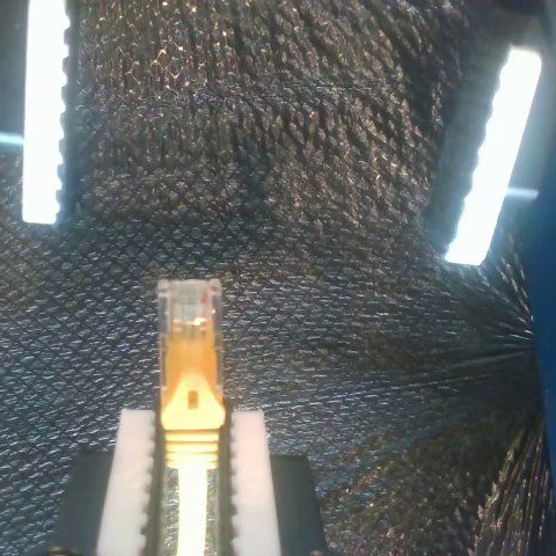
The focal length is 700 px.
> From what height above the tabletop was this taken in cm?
The camera is at 47.3 centimetres.
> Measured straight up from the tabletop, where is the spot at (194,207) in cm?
It's 0.0 centimetres up.
